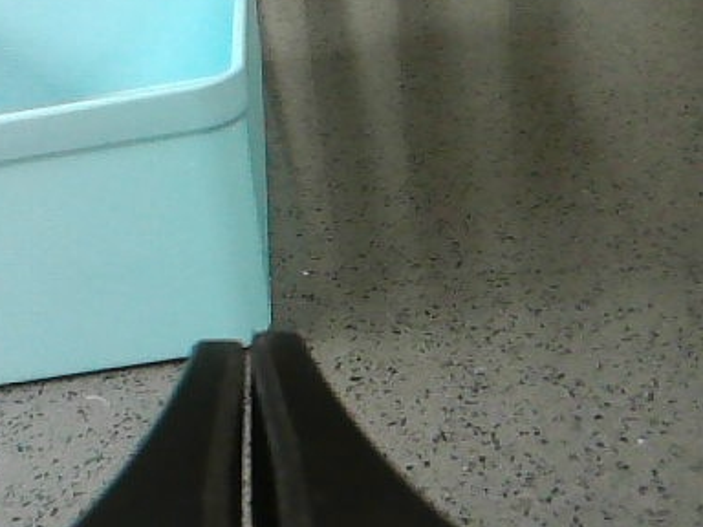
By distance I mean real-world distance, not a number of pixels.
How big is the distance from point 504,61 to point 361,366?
28.0 centimetres

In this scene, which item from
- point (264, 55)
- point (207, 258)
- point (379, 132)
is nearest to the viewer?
point (207, 258)

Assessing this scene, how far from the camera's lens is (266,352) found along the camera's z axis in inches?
4.16

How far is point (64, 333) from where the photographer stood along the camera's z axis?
299 millimetres

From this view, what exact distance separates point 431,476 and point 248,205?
3.81 inches

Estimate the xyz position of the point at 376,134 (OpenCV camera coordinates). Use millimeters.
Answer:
(13, -66, 459)

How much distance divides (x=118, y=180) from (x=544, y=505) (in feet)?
0.488

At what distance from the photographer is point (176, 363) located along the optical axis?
314mm

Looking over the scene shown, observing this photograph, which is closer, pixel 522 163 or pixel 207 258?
pixel 207 258

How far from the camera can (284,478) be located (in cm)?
8.2

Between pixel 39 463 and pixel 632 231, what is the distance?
22.5 centimetres

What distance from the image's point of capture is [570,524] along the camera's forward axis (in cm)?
23.9

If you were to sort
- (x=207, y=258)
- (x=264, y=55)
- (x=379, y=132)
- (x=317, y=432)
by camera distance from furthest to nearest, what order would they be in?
(x=264, y=55) → (x=379, y=132) → (x=207, y=258) → (x=317, y=432)

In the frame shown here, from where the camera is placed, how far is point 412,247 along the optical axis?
36.0 centimetres

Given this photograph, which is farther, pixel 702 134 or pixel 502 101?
pixel 502 101

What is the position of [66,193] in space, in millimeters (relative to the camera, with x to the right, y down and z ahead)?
(-87, -21, 268)

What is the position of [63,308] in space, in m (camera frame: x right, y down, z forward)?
(-0.095, 0.015, 0.292)

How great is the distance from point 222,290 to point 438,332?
75mm

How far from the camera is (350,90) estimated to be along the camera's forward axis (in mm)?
517

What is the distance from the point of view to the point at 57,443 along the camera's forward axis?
0.286 m

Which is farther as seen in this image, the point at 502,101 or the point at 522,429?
the point at 502,101

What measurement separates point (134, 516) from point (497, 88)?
440 mm

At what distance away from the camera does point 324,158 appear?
0.442 m
